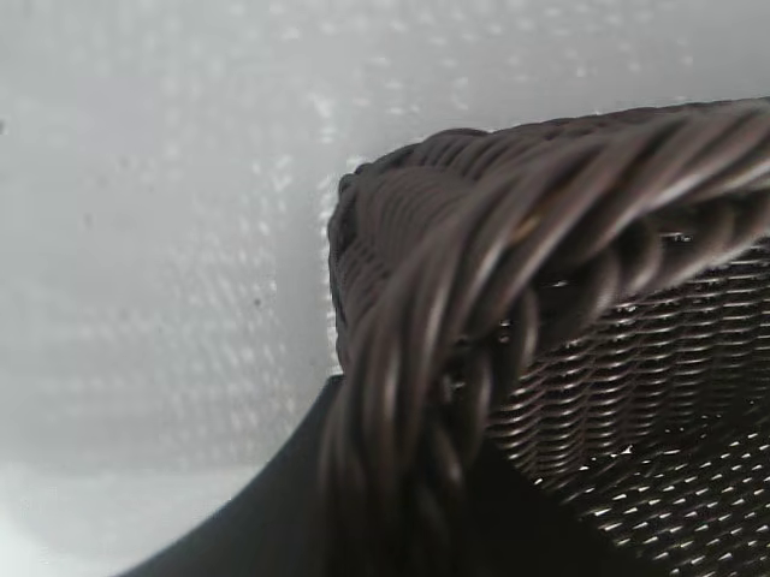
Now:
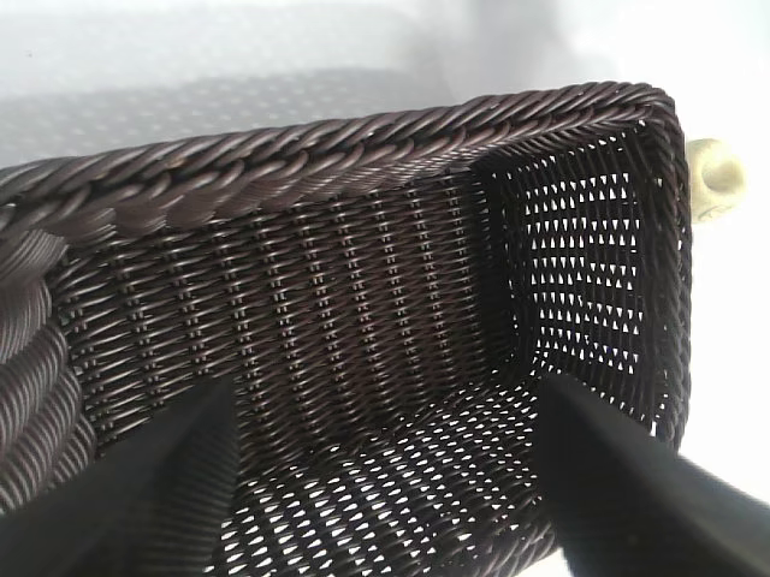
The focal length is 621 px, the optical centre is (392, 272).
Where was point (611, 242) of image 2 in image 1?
out of view
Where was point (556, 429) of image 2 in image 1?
on the gripper
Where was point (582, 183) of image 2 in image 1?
out of view
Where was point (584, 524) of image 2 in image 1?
on the gripper
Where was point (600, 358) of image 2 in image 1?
out of view
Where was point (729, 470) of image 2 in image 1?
out of view
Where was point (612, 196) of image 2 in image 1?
out of view
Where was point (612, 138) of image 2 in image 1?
out of view
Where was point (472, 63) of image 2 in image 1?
out of view
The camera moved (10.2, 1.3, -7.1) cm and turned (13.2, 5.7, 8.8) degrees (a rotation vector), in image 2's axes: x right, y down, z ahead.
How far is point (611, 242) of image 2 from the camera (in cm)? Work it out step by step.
Match in image 1: out of view, so can't triangulate
Estimated depth ≈ 28.5 cm
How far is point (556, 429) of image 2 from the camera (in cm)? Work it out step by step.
Match in image 1: it moves with the camera, so can't triangulate
Estimated depth ≈ 11.2 cm
